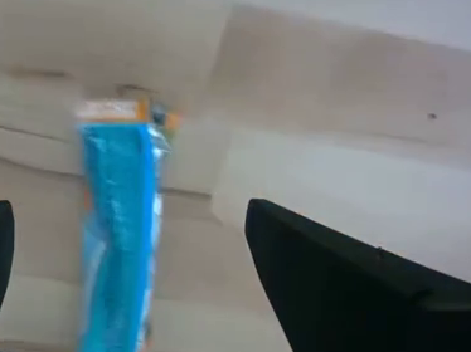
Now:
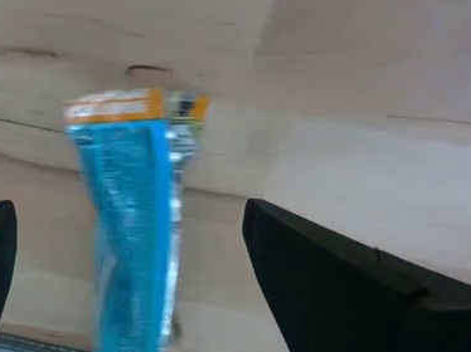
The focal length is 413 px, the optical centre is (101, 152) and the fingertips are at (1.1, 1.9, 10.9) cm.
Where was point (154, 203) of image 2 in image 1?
[141, 195]
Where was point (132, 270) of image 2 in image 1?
[121, 260]
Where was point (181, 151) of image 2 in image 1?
[163, 149]
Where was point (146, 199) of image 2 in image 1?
[135, 192]
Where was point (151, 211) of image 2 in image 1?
[139, 204]
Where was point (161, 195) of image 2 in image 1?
[148, 188]
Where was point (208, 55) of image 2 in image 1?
[178, 79]
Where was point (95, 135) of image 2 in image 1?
[98, 132]
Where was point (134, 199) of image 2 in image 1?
[125, 192]
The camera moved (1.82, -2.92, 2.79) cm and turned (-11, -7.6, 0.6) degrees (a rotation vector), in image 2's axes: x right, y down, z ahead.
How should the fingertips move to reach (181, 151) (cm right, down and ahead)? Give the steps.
Same point in image 1: (163, 149)
Lens distortion: small
With the camera's turn undone = (163, 149) rotated by (11, 7.6, -0.6) degrees = (222, 66)
Disparity in y = 66 − 151 = -85 px
Pixels from centre = 66 − 152 = -86 px
Depth = (focal length × move down − pixels from centre × move ahead) / disparity = (413 × (-2.92) − (-86) × 2.79) / (-85) = (-1205.96 − (-239.94)) / (-85) = -966.02 / (-85) = 11.4 cm
Right of the camera = (x − centre x) × depth / focal length = (181 − 101) × 11.4 / 413 = 2.2 cm
Down from the camera = (y − centre y) × depth / focal length = (151 − 152) × 11.4 / 413 = 0.0 cm
From the fingertips = (right, down, depth) − fingertips = (2.2, 0.0, 11.4) − (1.1, 1.9, 10.9) = (1.1, -1.9, 0.5) cm
Between the fingers? maybe
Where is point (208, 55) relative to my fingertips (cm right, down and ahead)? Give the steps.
Same point in image 1: (178, 79)
Lens distortion: small
With the camera's turn undone = (178, 79) rotated by (11, 7.6, -0.6) degrees = (241, -12)
Disparity in y = -12 − 55 = -67 px
Pixels from centre = -12 − 152 = -164 px
Depth = (focal length × move down − pixels from centre × move ahead) / disparity = (413 × (-2.92) − (-164) × 2.79) / (-67) = (-1205.96 − (-457.56)) / (-67) = -748.4 / (-67) = 11.2 cm
Right of the camera = (x − centre x) × depth / focal length = (208 − 101) × 11.2 / 413 = 2.9 cm
Down from the camera = (y − centre y) × depth / focal length = (55 − 152) × 11.2 / 413 = -2.6 cm
From the fingertips = (right, down, depth) − fingertips = (2.9, -2.6, 11.2) − (1.1, 1.9, 10.9) = (1.8, -4.5, 0.3) cm
Between the fingers? no
